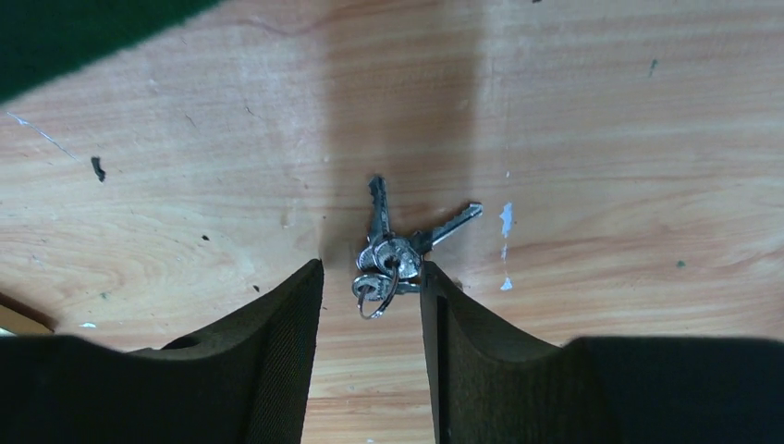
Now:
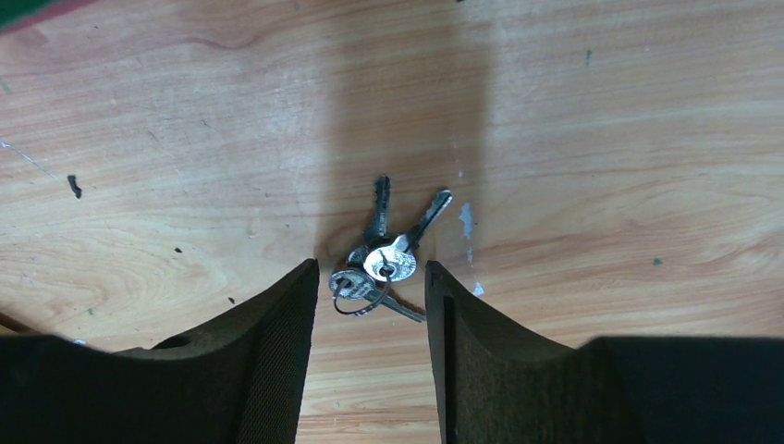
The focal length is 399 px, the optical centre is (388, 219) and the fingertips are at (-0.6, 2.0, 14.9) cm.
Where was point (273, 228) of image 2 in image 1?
[308, 219]
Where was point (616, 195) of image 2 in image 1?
[654, 201]
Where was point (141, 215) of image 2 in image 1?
[169, 202]
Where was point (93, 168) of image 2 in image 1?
[121, 151]
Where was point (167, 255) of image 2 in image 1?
[193, 242]
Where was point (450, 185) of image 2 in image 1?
[493, 185]
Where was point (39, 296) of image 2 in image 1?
[48, 279]
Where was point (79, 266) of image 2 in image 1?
[96, 250]
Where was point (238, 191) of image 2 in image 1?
[276, 181]
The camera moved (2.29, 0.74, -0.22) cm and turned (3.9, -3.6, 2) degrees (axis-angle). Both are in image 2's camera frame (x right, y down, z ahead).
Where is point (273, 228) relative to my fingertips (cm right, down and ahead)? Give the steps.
In image 1: (308, 219)
Lens distortion: small
With the camera's turn undone = (308, 219) rotated by (-3.9, 3.6, -2) degrees = (334, 248)
Disparity in x = 334 − 273 = 61 px
Pixels from centre = 334 − 388 = -54 px
Depth = (focal length × move right − pixels from centre × move ahead) ÷ disparity = (399 × 2.29 − (-54) × (-0.22)) ÷ 61 = (913.71 − 11.88) ÷ 61 = 901.83 ÷ 61 = 14.8 cm
Right of the camera = (x − centre x) × depth ÷ focal length = (273 − 388) × 14.8 ÷ 399 = -4.3 cm
Down from the camera = (y − centre y) × depth ÷ focal length = (228 − 219) × 14.8 ÷ 399 = 0.3 cm
Offset = (right, down, depth) − fingertips = (-4.3, 0.3, 14.8) − (-0.6, 2.0, 14.9) = (-3.7, -1.7, -0.1) cm
Is that point where the fingertips would close? maybe
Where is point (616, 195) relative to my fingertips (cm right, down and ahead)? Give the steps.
In image 1: (654, 201)
Lens distortion: small
With the camera's turn undone = (654, 201) rotated by (-3.9, 3.6, -2) degrees = (691, 218)
Disparity in x = 691 − 616 = 75 px
Pixels from centre = 691 − 388 = 303 px
Depth = (focal length × move right − pixels from centre × move ahead) ÷ disparity = (399 × 2.29 − 303 × (-0.22)) ÷ 75 = (913.71 − (-66.66)) ÷ 75 = 980.37 ÷ 75 = 13.1 cm
Right of the camera = (x − centre x) × depth ÷ focal length = (616 − 388) × 13.1 ÷ 399 = 7.5 cm
Down from the camera = (y − centre y) × depth ÷ focal length = (195 − 219) × 13.1 ÷ 399 = -0.8 cm
Offset = (right, down, depth) − fingertips = (7.5, -0.8, 13.1) − (-0.6, 2.0, 14.9) = (8.1, -2.8, -1.8) cm
Is that point where the fingertips would close? no
